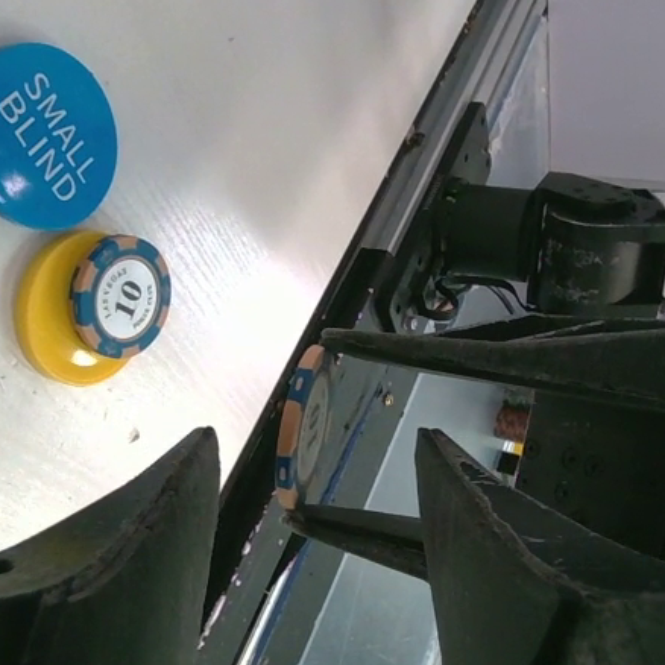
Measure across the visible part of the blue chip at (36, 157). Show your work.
Real size ≈ 4.9 cm
Endpoints: (36, 43), (36, 228)
Size in the image = 228 - 43 = 185 px
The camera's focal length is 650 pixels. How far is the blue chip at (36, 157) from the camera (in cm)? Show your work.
Depth = focal length * real size / size in the image = 650 * 4.9 / 185 = 17.2 cm
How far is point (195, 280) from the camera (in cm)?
25.7
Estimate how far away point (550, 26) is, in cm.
64.1
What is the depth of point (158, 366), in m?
0.25
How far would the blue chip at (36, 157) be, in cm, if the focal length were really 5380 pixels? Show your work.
Depth = focal length * real size / size in the image = 5380 * 4.9 / 185 = 142.5 cm
